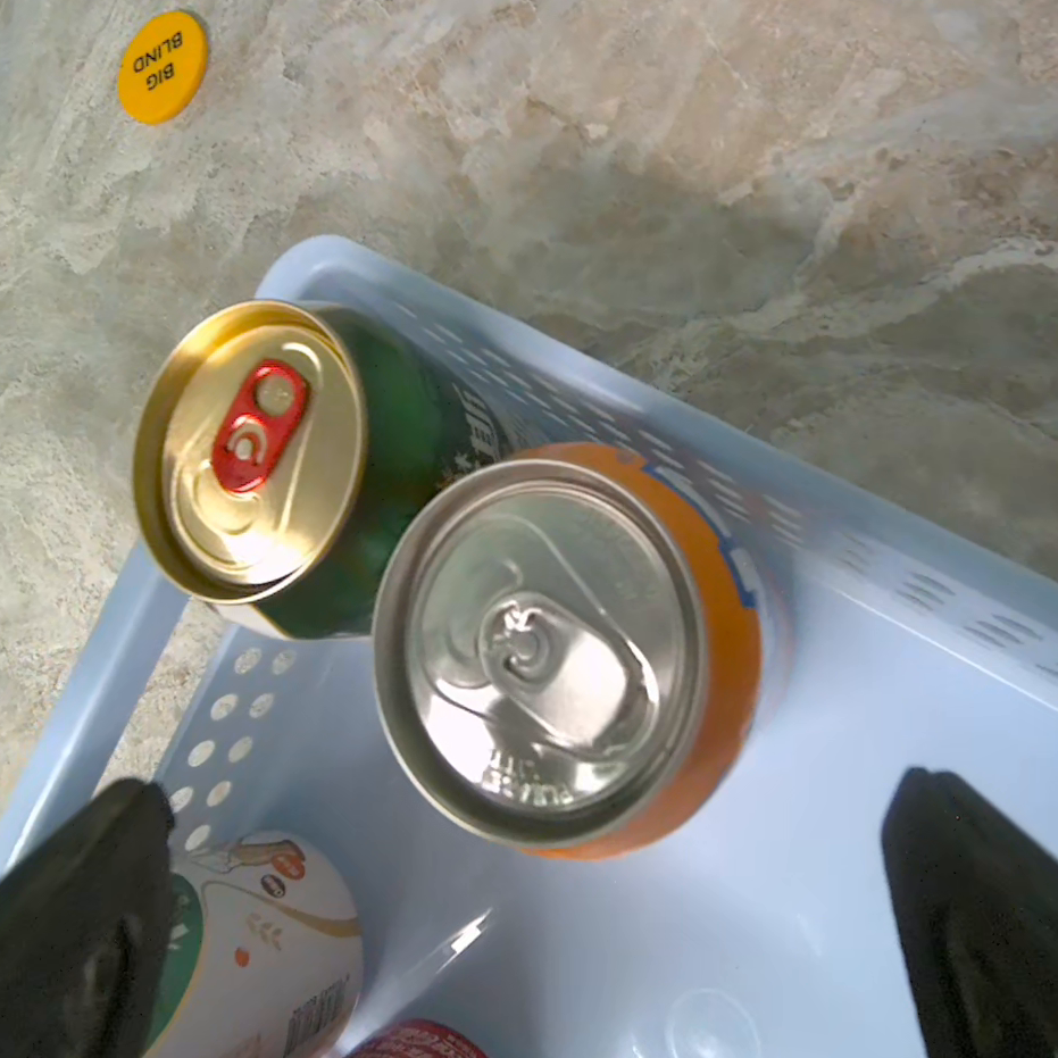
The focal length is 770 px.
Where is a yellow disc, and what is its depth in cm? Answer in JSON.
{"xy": [164, 60], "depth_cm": 36.2}
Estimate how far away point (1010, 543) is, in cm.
19.4
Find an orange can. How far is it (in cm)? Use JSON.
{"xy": [573, 642], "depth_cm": 11.3}
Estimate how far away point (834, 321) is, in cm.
22.0
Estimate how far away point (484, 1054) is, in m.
0.21
